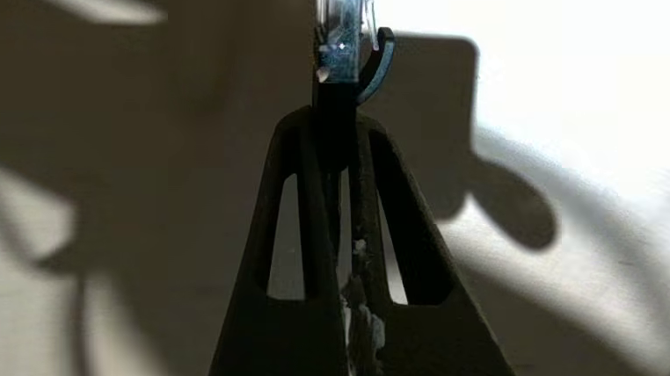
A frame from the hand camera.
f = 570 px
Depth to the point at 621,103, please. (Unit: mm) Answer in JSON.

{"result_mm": 164}

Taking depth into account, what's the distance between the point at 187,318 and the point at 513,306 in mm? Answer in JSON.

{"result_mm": 116}

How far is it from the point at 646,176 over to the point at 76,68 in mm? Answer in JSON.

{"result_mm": 180}

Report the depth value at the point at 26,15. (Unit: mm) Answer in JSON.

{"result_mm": 178}

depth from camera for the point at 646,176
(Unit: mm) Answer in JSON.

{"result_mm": 172}

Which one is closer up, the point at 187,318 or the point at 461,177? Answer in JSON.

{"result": "point at 461,177"}

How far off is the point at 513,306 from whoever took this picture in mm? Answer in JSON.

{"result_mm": 194}

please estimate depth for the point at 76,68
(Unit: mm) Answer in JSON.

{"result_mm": 183}

